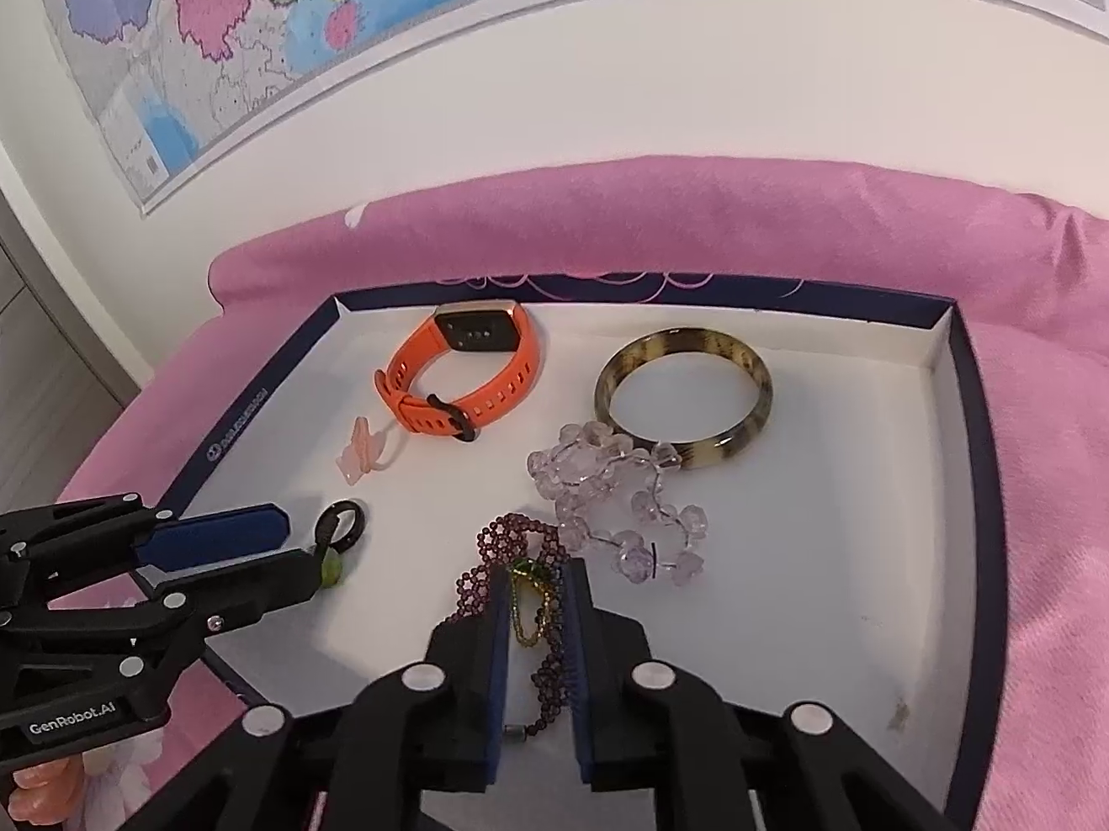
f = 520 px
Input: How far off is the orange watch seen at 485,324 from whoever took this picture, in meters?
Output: Approximately 0.212m
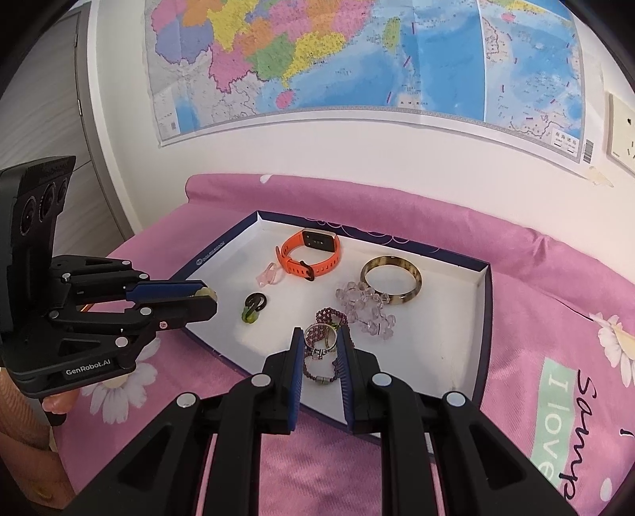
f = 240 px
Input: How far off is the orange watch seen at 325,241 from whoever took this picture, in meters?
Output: Approximately 0.273m
